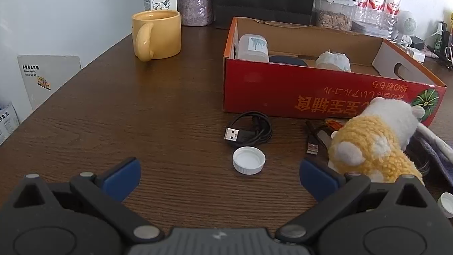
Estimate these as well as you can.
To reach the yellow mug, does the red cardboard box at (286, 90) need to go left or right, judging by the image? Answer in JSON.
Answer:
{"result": "left"}
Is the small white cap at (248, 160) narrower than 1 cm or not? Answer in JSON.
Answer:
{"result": false}
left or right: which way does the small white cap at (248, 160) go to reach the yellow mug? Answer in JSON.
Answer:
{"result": "left"}
